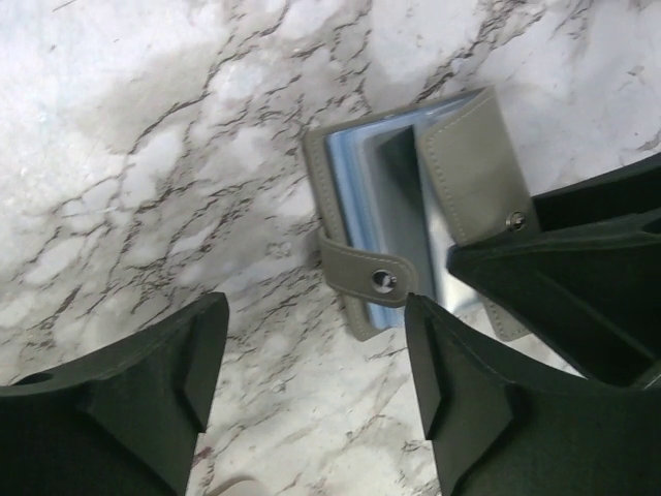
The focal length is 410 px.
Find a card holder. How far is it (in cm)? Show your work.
Location: (414, 181)
Endpoints: (321, 256), (532, 205)
Size in the image = sqrt((532 - 321)**2 + (256 - 205)**2) = 217 px
Real size ~ 9.3 cm
Distance from the camera = focal length * real size / size in the image = 410 * 9.3 / 217 = 17.6 cm
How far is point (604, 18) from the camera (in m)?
0.225
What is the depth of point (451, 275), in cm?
18.2
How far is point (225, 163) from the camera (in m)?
0.164
